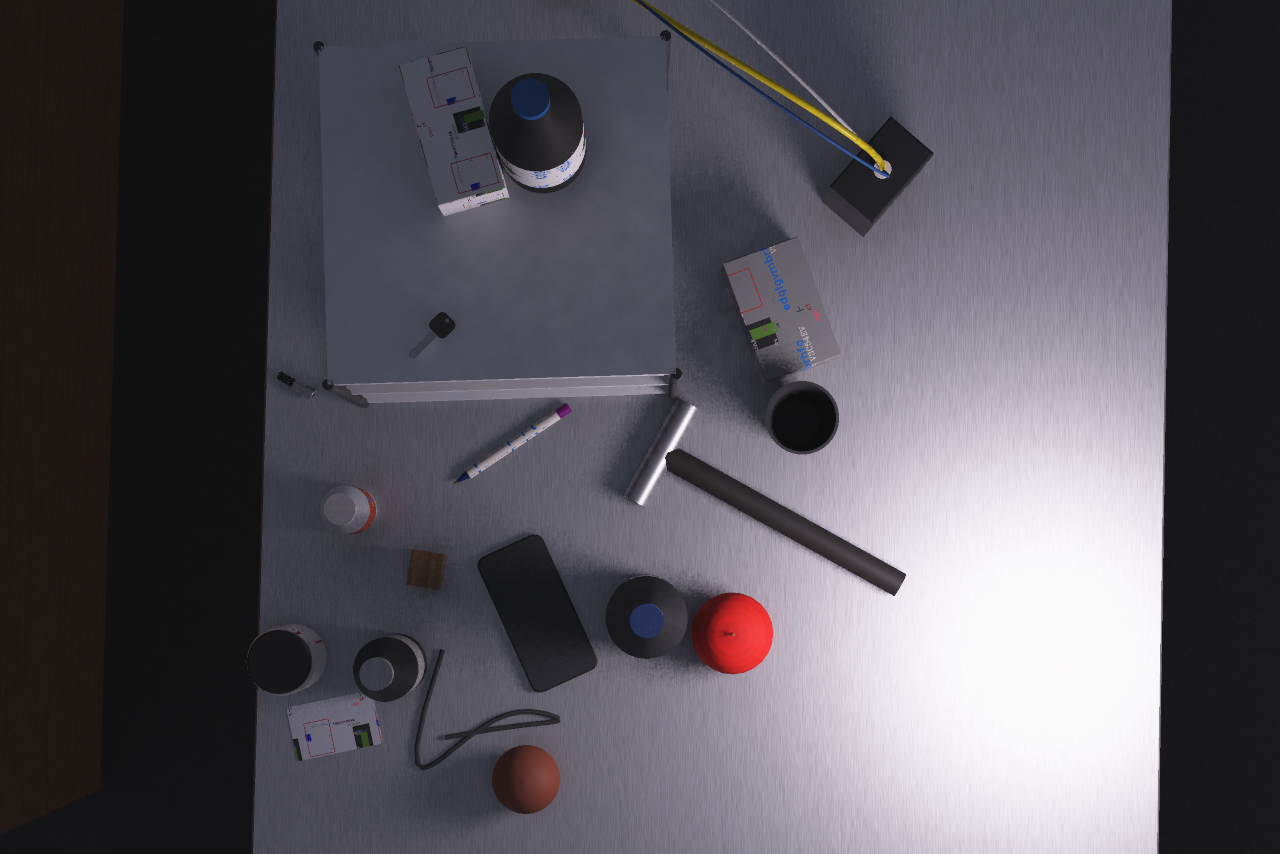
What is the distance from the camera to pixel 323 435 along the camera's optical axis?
9.463 ft

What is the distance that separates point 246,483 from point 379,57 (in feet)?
4.256

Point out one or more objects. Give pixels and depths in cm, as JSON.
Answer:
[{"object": "phone", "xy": [537, 613], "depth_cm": 286.9}, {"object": "card", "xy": [334, 726], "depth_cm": 287.2}]

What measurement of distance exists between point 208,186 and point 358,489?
108.7 centimetres

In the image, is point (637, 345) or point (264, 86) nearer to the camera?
point (637, 345)

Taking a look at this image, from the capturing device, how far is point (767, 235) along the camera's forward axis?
289.2 cm

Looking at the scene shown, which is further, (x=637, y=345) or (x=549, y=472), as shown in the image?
(x=549, y=472)

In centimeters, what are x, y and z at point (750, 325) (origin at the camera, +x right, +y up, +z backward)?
(10.7, 9.8, -281.9)

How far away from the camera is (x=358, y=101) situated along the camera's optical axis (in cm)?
255.8

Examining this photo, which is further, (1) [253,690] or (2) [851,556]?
(1) [253,690]

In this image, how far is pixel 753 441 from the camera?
2.884 metres

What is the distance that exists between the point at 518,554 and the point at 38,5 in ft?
2.965

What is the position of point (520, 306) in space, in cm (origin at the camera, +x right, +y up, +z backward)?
(-10.5, 10.5, -255.1)

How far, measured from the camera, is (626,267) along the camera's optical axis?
2552mm

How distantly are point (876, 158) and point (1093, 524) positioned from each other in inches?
17.65

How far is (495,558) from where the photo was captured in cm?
287.1

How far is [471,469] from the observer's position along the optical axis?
9.425 feet

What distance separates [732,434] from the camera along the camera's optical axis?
2884 mm
